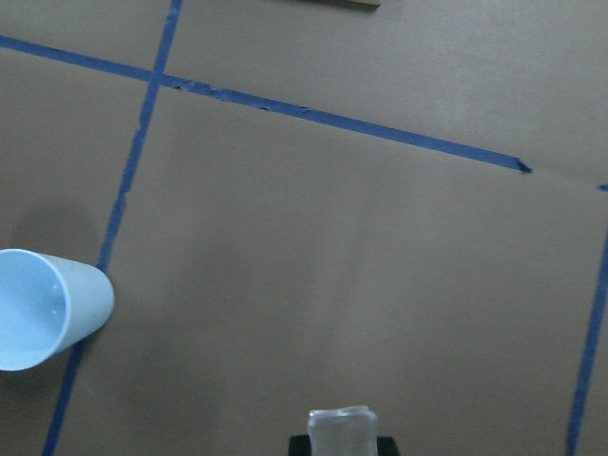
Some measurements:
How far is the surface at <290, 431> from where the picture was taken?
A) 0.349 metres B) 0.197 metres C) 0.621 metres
A) 0.349 metres

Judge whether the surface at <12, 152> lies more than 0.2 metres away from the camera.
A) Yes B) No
A) Yes

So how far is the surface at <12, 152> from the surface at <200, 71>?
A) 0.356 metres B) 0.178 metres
B) 0.178 metres

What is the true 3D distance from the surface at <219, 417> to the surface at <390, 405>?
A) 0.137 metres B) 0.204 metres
A) 0.137 metres

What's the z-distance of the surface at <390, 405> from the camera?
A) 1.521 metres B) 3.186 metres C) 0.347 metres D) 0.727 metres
C) 0.347 metres

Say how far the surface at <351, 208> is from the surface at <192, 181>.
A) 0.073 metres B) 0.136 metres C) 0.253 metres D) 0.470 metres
B) 0.136 metres

